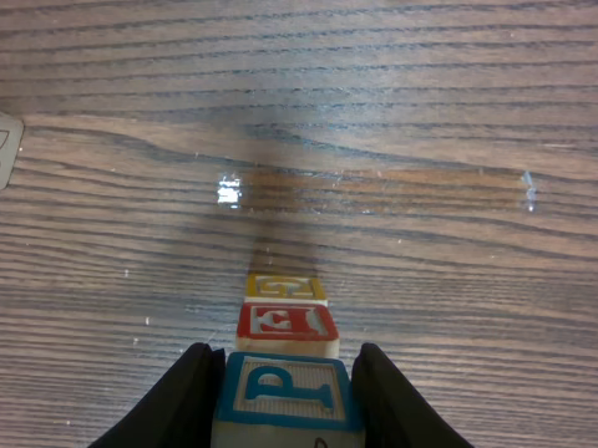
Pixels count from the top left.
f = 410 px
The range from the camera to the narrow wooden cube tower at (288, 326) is 124 mm.
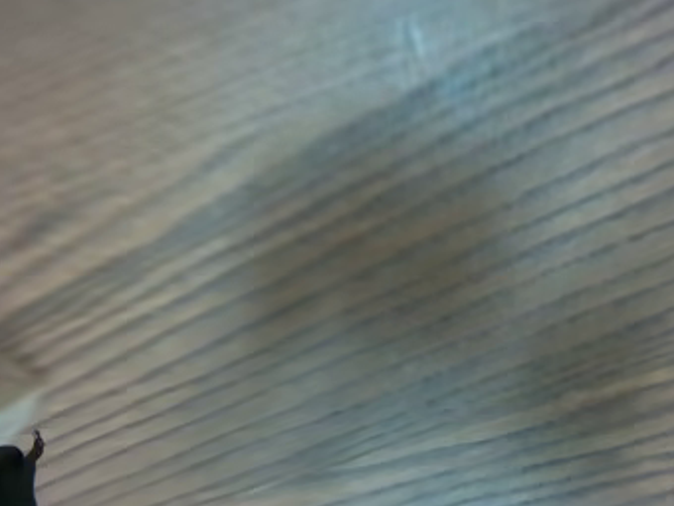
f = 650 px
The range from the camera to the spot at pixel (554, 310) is 212 mm.
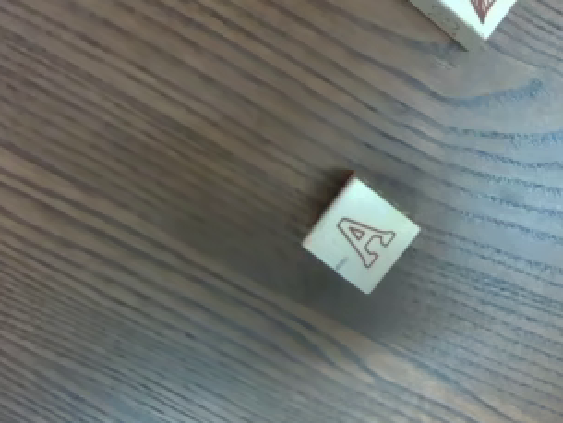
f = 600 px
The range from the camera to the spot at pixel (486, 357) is 234 mm.
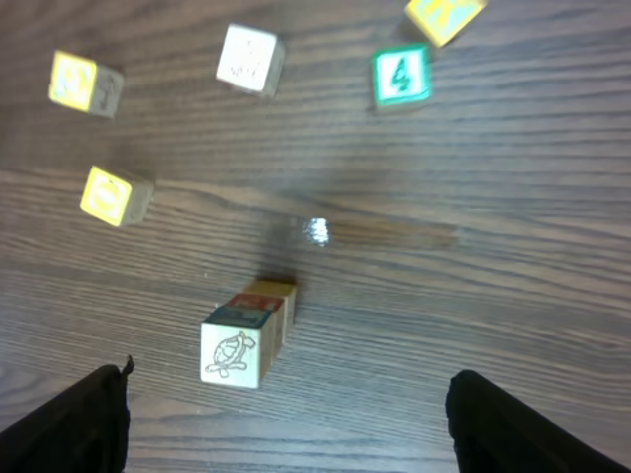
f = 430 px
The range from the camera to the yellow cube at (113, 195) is 266 mm.
